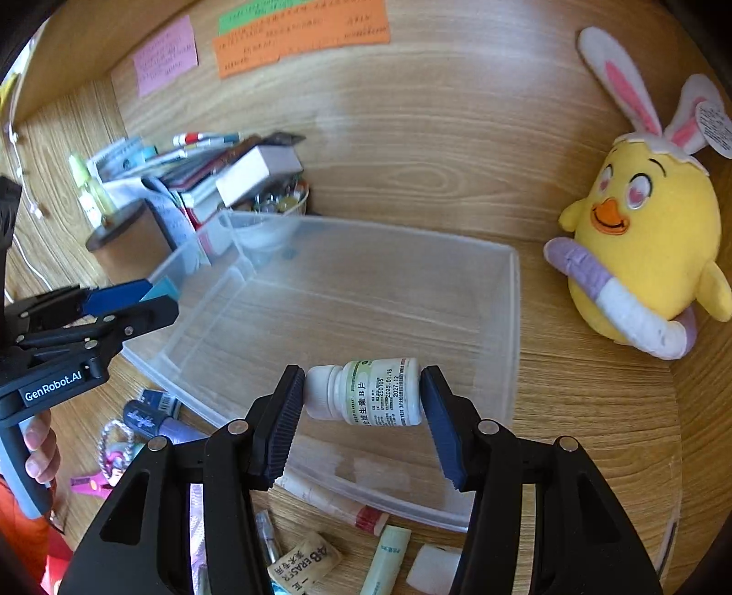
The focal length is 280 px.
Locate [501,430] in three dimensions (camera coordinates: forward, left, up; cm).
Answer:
(7.2, -4.3, -3.8)

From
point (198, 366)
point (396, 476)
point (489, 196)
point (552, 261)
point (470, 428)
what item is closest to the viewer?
point (470, 428)

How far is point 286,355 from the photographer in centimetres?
21.6

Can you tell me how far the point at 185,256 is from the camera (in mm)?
208

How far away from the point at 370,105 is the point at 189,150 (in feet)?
0.63

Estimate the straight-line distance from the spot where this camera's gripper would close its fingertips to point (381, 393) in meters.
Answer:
0.02

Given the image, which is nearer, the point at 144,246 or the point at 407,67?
the point at 407,67

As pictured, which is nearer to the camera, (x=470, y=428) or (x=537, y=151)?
(x=470, y=428)

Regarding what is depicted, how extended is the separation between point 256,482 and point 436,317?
7.39 inches

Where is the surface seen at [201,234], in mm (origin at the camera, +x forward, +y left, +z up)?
(221, 144, 63)

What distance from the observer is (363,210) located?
1.065 feet

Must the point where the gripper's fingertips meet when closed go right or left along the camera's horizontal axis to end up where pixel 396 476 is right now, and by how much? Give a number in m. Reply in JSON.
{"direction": "right", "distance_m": 0.021}

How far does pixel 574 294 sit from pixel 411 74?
0.24 meters

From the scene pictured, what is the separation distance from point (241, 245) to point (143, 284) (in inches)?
4.96

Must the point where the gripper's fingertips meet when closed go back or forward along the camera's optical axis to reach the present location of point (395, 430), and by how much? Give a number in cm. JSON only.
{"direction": "forward", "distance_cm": 3.8}

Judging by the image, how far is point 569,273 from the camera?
16.4 centimetres

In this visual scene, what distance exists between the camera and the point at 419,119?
0.23 m

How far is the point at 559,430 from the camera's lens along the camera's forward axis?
145mm

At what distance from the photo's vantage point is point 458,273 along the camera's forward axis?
7.59 inches

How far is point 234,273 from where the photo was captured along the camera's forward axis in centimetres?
26.9

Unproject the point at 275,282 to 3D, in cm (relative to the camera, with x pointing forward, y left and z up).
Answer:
(27.4, 8.5, 2.1)

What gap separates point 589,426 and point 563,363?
0.06 m

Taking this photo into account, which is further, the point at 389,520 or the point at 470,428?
the point at 389,520

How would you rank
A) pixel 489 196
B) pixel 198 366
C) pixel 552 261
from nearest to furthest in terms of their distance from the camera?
1. pixel 552 261
2. pixel 198 366
3. pixel 489 196

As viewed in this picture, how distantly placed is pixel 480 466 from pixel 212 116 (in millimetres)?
424

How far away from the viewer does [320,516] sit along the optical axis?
0.433ft

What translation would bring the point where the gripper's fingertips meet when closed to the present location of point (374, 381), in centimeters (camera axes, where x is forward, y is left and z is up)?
(-2.1, -0.4, 0.6)
